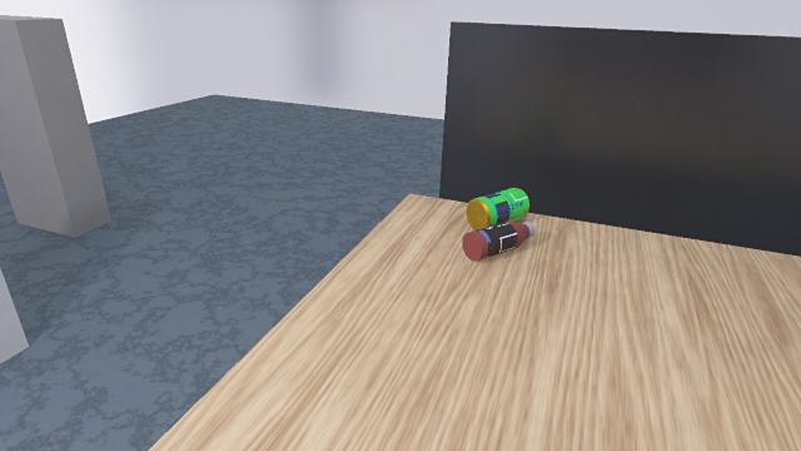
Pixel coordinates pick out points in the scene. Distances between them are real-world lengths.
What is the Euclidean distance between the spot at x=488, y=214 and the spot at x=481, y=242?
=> 0.117 metres.
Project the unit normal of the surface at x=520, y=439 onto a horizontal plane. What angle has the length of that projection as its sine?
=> 0 degrees.
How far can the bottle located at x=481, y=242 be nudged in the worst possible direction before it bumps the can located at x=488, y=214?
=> 0.028 metres.
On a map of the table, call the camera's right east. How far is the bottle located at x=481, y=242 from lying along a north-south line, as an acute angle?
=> 56 degrees.
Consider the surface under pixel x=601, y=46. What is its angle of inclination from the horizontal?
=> 90 degrees.
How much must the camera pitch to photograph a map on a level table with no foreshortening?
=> 65 degrees.
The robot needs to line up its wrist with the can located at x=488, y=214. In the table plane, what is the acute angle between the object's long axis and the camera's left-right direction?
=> 37 degrees.
